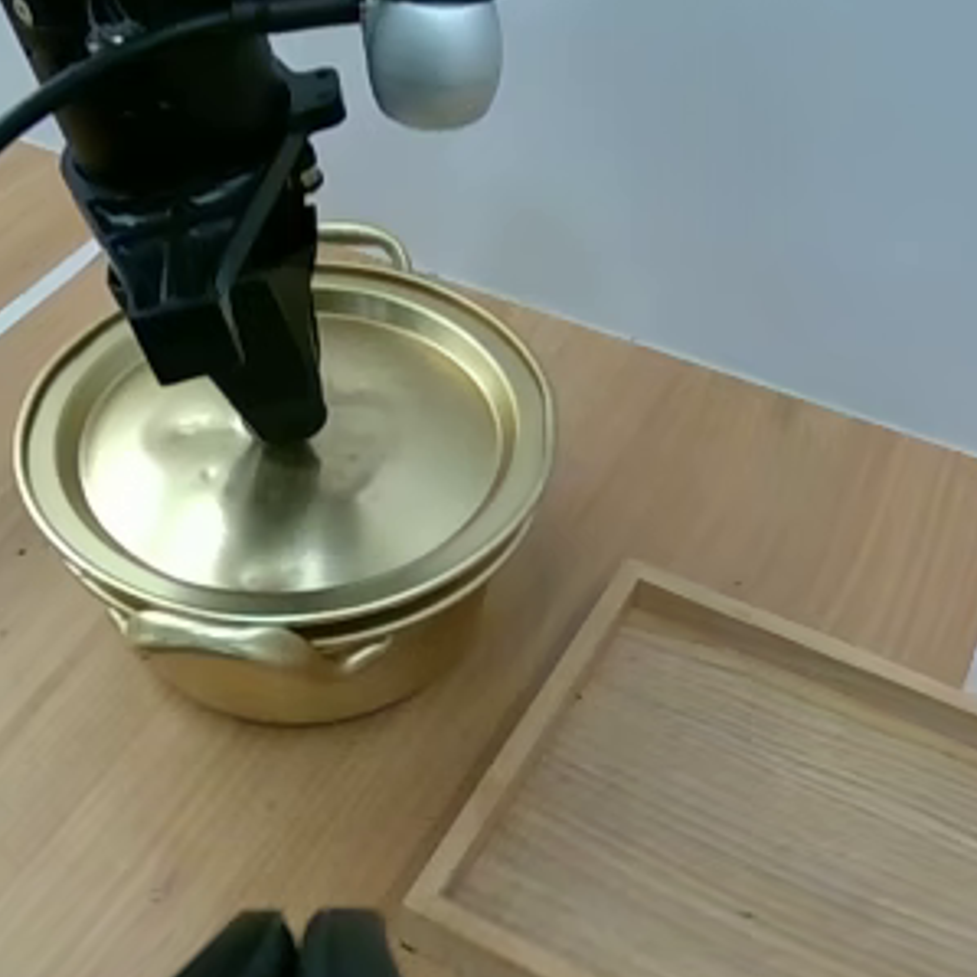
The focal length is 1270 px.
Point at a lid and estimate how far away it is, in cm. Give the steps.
Position in the image: (187, 517)
Opposite edges: (36, 519), (548, 387)
Size in pixels = √((548 − 36)² + (519 − 387)²) = 529 px
Actual size ≈ 17.4 cm
Depth = focal length × actual size ÷ size in pixels = 1270 × 17.4 ÷ 529 = 41.8 cm
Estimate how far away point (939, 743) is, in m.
0.422
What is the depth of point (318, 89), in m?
0.311
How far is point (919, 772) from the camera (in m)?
0.414
